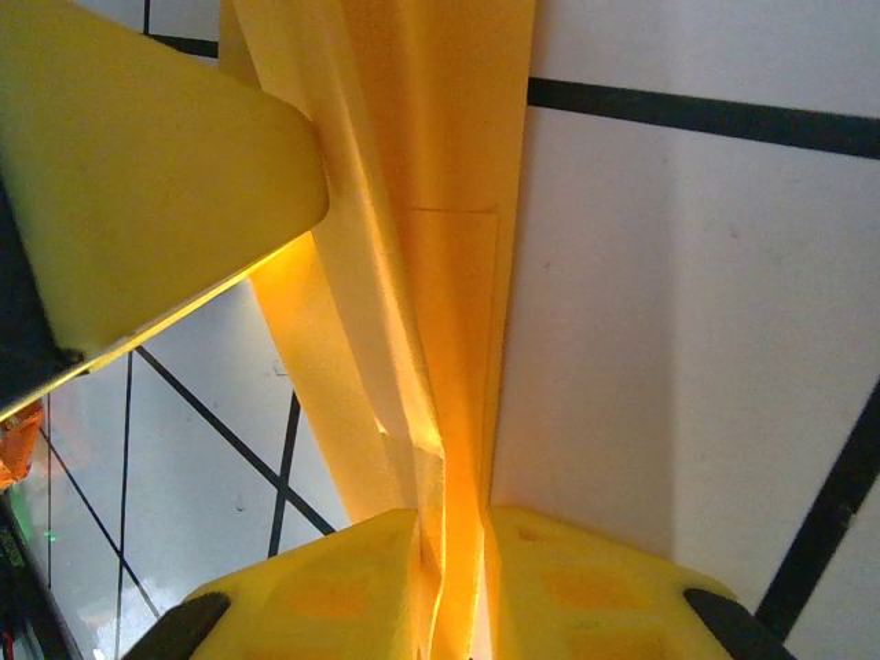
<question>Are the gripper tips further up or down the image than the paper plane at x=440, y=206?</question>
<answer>down</answer>
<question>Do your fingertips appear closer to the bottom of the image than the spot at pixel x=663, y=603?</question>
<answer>no</answer>
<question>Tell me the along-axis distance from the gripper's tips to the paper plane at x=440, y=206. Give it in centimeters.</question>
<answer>2.2</answer>
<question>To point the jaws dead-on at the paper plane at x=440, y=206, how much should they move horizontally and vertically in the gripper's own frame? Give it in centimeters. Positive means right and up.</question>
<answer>[-0.2, 5.1]</answer>
